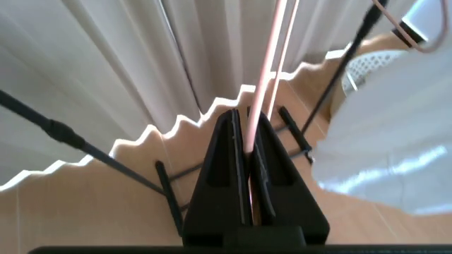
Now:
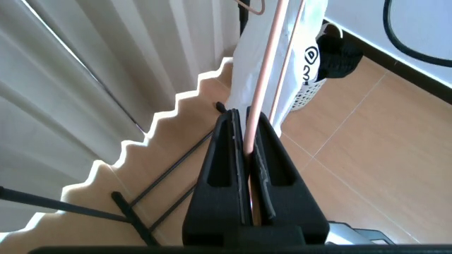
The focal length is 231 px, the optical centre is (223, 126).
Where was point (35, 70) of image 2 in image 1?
[131, 30]
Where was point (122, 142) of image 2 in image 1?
[178, 116]
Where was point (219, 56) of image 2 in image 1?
[299, 59]
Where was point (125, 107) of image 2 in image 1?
[194, 85]
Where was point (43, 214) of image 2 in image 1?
[92, 158]
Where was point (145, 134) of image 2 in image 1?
[202, 115]
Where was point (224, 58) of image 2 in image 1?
[302, 63]
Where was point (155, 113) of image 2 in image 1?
[216, 98]
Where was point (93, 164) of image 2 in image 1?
[147, 127]
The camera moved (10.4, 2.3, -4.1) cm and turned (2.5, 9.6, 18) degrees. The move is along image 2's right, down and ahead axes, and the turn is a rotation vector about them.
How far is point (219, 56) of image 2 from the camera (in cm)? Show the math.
In image 1: (299, 59)
Lens distortion: small
Corrected for the turn = (299, 59) rotated by (-2.5, -9.6, -18) degrees = (236, 58)
Disparity in x = 236 - 219 = 17 px
Pixels from centre = 236 - 223 = 13 px
Depth = (focal length * move right - pixels from centre * move ahead) / disparity = (231 * 10.4 - 13 * (-4.1)) / 17 = (2402.4 - (-53.3)) / 17 = 2455.7 / 17 = 144.5 cm
